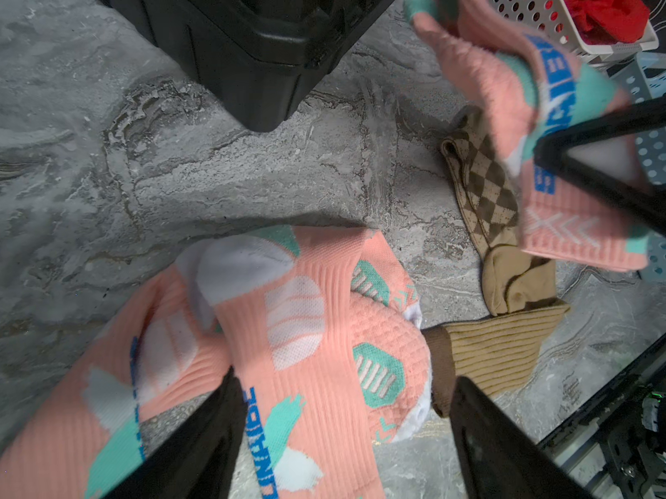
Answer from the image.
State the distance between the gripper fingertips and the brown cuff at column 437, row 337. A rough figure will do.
0.18 m
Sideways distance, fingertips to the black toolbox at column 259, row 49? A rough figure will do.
left 0.05 m
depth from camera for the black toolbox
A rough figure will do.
0.14 m
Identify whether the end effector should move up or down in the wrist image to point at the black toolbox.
up
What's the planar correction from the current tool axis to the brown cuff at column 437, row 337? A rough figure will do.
right 0.08 m / down 0.10 m
